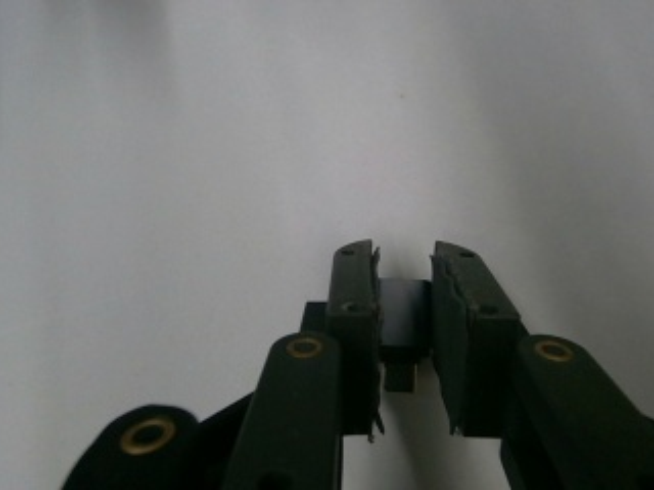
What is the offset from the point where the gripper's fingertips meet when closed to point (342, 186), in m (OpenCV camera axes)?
(-0.012, -0.023, 0.016)

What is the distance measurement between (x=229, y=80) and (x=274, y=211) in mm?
48

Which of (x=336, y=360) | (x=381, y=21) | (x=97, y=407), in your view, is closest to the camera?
(x=336, y=360)

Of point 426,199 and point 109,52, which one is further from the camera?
point 109,52

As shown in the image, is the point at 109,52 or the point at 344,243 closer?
the point at 344,243

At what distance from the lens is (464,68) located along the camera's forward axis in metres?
0.13

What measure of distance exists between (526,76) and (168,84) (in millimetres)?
112

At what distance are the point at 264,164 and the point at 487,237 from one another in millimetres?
67

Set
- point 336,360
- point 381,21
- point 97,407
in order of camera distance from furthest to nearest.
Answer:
1. point 381,21
2. point 97,407
3. point 336,360

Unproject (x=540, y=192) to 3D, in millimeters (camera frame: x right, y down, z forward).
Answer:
(60, -15, 120)

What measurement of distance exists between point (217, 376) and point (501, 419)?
73 millimetres

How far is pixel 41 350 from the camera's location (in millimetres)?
125

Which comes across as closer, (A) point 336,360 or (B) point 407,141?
(A) point 336,360

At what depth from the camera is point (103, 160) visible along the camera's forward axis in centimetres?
14.0

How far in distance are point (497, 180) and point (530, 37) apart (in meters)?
0.05

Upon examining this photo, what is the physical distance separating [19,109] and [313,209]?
0.337 feet

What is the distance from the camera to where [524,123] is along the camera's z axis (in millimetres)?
126

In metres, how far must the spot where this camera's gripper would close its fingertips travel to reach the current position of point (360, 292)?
0.03

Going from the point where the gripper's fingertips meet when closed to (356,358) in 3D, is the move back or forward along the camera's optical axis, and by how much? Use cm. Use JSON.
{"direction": "back", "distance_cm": 3.8}

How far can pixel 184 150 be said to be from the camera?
138mm

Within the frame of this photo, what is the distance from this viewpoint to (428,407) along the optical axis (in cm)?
10.7

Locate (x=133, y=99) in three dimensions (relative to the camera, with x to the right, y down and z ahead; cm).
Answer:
(-6.1, -4.6, 14.5)

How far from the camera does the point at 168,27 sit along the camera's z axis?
0.499 ft

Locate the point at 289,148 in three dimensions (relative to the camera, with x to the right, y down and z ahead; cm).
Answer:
(-1.1, -2.9, 13.3)

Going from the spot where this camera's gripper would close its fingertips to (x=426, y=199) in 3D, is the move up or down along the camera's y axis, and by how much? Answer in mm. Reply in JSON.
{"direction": "up", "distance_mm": 19}

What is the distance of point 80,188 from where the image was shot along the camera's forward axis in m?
0.14

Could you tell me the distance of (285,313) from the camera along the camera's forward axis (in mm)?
119
